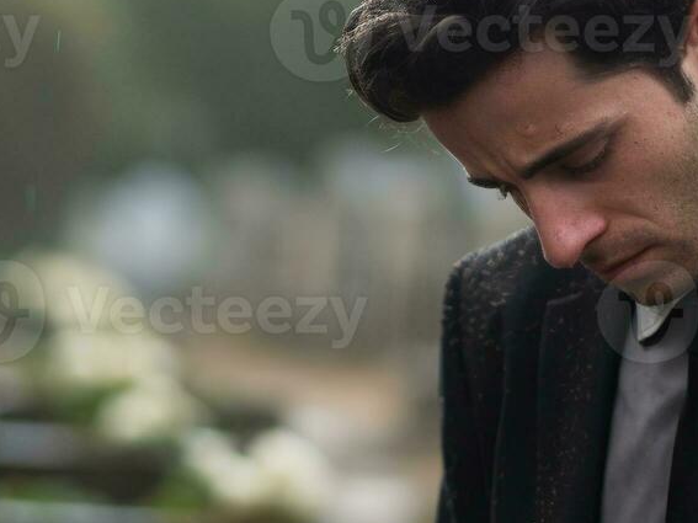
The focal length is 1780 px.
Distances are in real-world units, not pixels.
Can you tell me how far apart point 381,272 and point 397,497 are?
12770mm

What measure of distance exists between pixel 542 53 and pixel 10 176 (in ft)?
129

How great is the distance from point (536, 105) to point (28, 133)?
131ft

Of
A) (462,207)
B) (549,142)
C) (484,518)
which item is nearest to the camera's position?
(549,142)

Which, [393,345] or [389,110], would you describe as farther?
[393,345]

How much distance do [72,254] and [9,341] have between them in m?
23.7

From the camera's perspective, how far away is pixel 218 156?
46.7 meters

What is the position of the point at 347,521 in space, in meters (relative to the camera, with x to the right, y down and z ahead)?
(-0.01, 1.03, 7.04)

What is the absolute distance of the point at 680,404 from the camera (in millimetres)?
2212

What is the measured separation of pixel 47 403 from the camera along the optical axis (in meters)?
10.4

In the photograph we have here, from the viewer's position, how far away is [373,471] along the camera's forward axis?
14.6 metres

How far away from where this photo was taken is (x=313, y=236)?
98.0 feet

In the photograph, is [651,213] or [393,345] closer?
[651,213]

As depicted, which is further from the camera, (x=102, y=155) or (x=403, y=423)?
(x=102, y=155)

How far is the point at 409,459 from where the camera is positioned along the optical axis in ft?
50.3

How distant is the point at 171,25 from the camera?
165 ft

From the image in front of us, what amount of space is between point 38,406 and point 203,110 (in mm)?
36905

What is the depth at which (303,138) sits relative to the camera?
44895 mm

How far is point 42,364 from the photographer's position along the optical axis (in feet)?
38.2

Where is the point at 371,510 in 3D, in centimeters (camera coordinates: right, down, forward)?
(14, 161, 1151)

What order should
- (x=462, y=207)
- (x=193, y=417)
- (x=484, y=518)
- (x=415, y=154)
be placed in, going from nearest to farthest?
(x=484, y=518) < (x=193, y=417) < (x=462, y=207) < (x=415, y=154)

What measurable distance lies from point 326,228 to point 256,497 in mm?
22428

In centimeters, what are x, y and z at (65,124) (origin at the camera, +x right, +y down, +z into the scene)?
(-667, -321, 4254)
